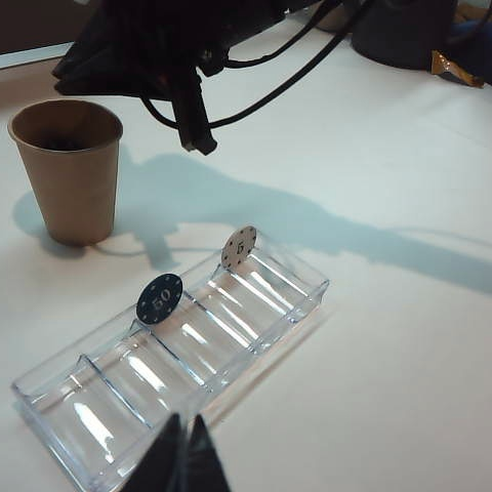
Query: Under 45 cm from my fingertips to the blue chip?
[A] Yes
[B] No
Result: [A]
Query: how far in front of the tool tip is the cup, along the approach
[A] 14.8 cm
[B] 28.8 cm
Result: [B]
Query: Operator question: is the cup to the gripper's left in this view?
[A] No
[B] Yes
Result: [B]
